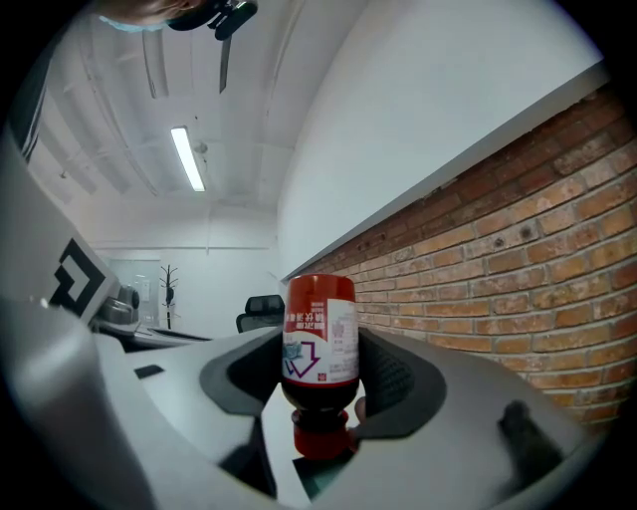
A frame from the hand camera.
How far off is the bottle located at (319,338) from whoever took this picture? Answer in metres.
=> I'd say 0.075 metres.
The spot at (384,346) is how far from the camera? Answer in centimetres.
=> Around 6.7 centimetres.
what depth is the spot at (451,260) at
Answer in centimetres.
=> It's roughly 41.4 centimetres from the lens.
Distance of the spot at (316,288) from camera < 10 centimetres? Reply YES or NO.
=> YES
